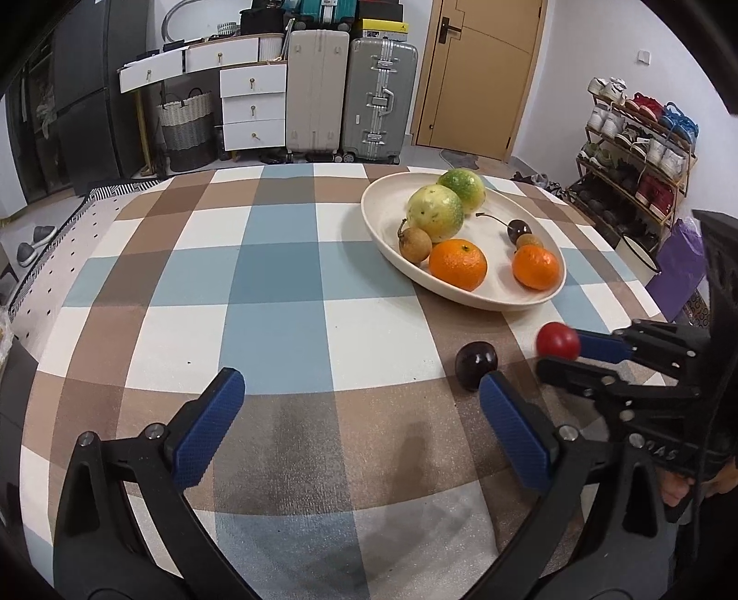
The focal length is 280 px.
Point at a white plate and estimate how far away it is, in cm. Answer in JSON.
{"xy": [385, 199], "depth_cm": 30.9}
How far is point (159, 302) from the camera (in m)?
0.19
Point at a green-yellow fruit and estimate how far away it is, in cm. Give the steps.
Location: (434, 207)
Edges: (412, 195), (460, 229)
Span in the image = √((460 - 412)² + (229 - 195)²) = 59 px
True span ≈ 5.3 cm
Depth = focal length × true span / span in the image = 280 × 5.3 / 59 = 25.2 cm
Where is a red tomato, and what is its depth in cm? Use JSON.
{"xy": [567, 340], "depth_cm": 15.5}
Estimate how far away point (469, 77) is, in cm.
190.6
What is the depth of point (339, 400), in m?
0.16
